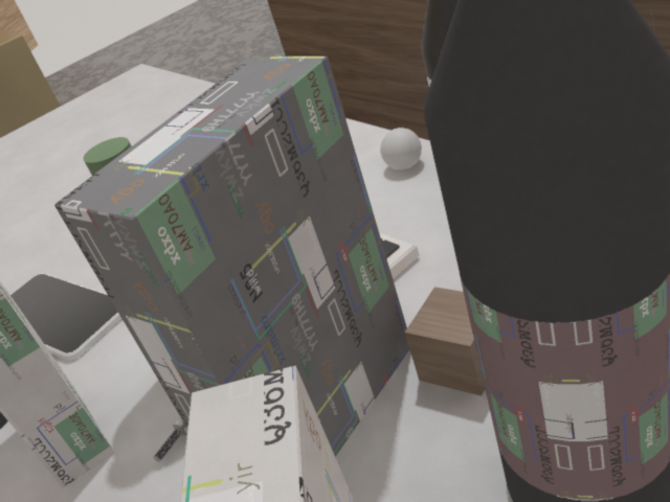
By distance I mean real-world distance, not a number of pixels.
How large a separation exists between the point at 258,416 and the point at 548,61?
15.1 centimetres

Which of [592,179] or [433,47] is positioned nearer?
[592,179]

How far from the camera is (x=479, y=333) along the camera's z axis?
31.4cm

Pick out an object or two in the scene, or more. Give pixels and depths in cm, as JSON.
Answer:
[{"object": "bolt", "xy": [171, 439], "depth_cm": 49.0}, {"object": "ball", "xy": [401, 149], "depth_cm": 67.7}, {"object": "box", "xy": [249, 244], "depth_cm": 35.8}, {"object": "cube", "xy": [445, 343], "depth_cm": 44.3}]

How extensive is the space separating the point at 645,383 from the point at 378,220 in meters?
0.368

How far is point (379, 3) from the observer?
3.635 feet

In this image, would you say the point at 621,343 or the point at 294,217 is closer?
the point at 621,343

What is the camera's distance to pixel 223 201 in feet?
1.113

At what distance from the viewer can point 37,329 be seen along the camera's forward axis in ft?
2.102

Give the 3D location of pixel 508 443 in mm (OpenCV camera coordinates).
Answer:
(84, 93, 351)

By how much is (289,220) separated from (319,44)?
0.975 meters

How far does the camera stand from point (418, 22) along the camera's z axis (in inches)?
42.01

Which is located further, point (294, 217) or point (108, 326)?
point (108, 326)

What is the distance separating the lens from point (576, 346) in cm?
28.1

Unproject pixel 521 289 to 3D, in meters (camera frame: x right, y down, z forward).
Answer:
(0.070, 0.014, 0.272)

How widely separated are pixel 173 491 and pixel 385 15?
2.780 ft

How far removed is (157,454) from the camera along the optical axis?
482 millimetres

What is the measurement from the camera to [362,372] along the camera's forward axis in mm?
461
